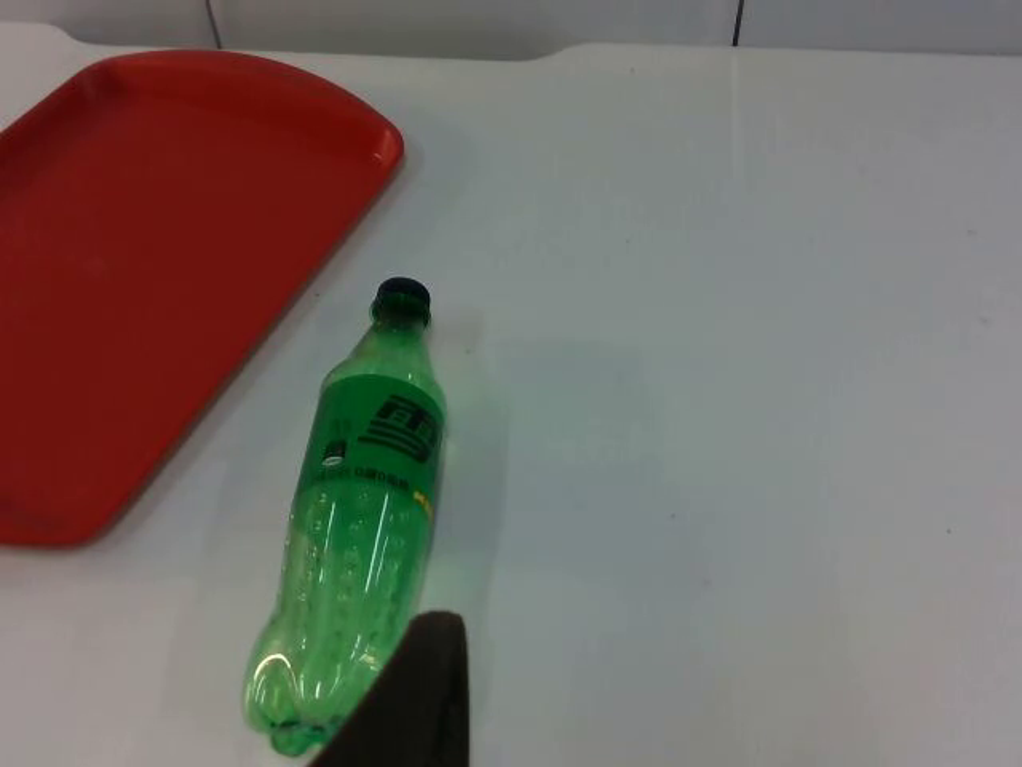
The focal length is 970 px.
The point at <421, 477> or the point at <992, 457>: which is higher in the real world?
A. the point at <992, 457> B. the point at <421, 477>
B

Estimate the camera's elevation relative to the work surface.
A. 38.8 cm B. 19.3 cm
A

